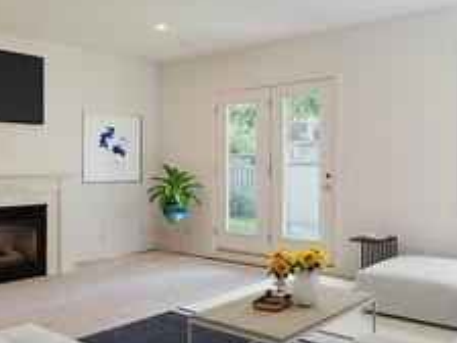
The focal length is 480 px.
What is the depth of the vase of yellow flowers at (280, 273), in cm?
307.0
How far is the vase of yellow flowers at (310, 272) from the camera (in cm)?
306.8
